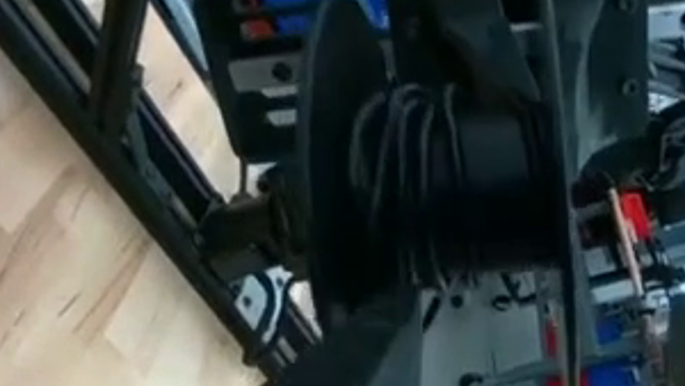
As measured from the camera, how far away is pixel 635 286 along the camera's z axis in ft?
11.522

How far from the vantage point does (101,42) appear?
501 mm

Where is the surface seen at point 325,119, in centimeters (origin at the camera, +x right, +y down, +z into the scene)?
(-0.2, -1.2, 12.8)

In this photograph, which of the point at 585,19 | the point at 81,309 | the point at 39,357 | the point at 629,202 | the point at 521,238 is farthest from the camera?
the point at 629,202

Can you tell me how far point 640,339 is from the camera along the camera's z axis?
3339mm

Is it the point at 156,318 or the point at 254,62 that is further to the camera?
the point at 156,318

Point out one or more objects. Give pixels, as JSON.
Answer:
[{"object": "straight strand", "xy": [565, 236]}]

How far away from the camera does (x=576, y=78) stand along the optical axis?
0.165 m

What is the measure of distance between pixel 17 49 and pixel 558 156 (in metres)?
0.453

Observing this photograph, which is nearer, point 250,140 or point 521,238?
point 521,238

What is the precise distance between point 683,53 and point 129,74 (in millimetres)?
379

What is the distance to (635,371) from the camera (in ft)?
10.753

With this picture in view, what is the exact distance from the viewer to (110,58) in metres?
0.504

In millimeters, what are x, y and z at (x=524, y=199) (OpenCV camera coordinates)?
(34, 1, 133)

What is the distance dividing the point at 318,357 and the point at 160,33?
0.633m

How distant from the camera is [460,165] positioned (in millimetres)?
137

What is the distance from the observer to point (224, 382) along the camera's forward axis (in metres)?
0.606

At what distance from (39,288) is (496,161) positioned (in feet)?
1.318
